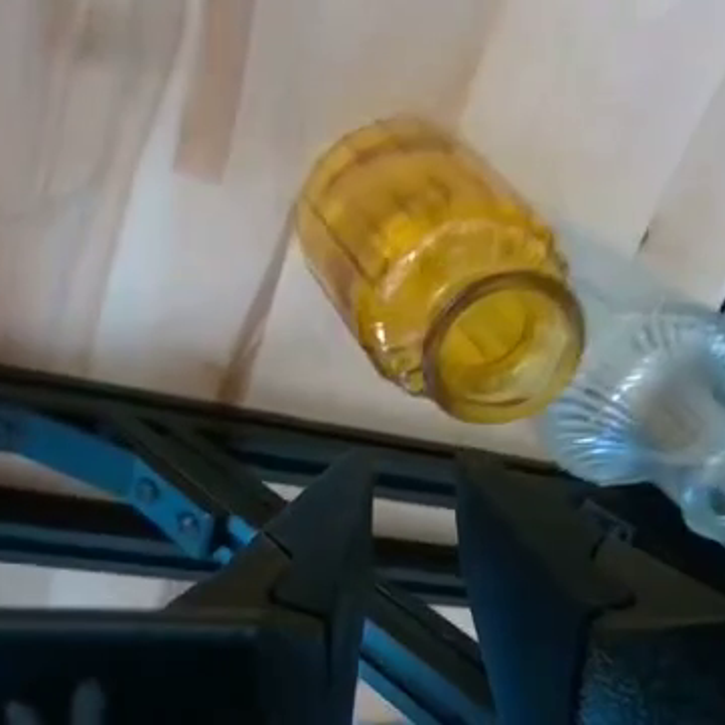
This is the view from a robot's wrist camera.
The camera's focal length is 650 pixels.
**Question:** Given the gripper's current pointing direction, how far ahead of the fingertips is the amber vase seen at <436, 297>?
**Answer:** 0.04 meters

**Question:** Lining up with the amber vase seen at <436, 297> — what's the left/right and up/down move for the gripper?
**Answer:** 0.01 meters to the right / 0.02 meters up

